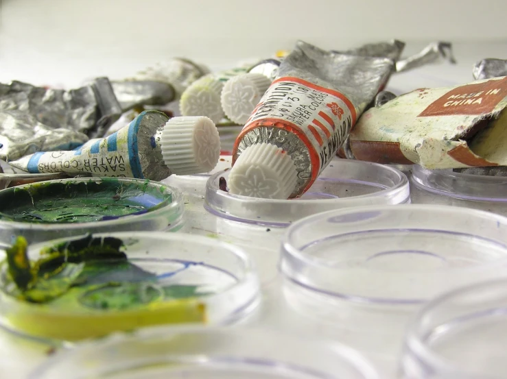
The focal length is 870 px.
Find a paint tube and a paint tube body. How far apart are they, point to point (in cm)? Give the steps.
Paint tube: pixel (138, 149), depth: about 18.8 cm
Paint tube body: pixel (313, 107), depth: about 18.3 cm
Gap across the image: about 3.8 cm
Depth gap = 18.8 - 18.3 = 0.5 cm
Straight-line distance = sqrt(gap across the image^2 + depth gap^2) = sqrt(3.8^2 + 0.5^2) = 3.8 cm
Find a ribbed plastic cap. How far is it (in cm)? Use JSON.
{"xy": [263, 173], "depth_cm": 17.2}
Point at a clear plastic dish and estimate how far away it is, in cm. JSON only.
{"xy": [317, 198], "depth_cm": 19.1}
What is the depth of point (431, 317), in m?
0.128
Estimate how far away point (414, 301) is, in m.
0.136
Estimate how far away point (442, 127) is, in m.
0.180
